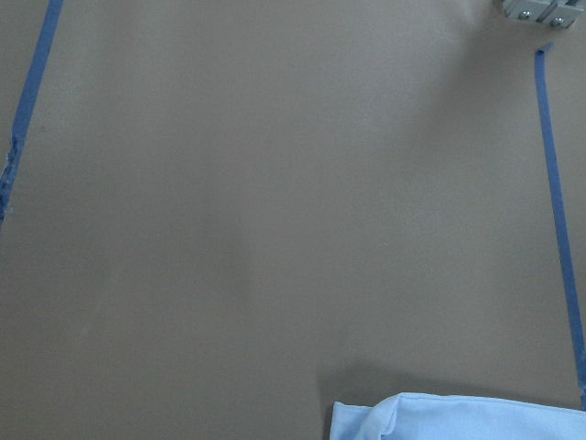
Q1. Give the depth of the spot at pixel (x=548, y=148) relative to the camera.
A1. From the viewpoint of this photo, the spot at pixel (x=548, y=148) is 35.0 cm away.

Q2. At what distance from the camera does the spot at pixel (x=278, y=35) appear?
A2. The spot at pixel (x=278, y=35) appears at a camera distance of 33.9 cm.

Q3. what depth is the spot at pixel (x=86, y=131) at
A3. The camera is separated from the spot at pixel (x=86, y=131) by 28.9 cm.

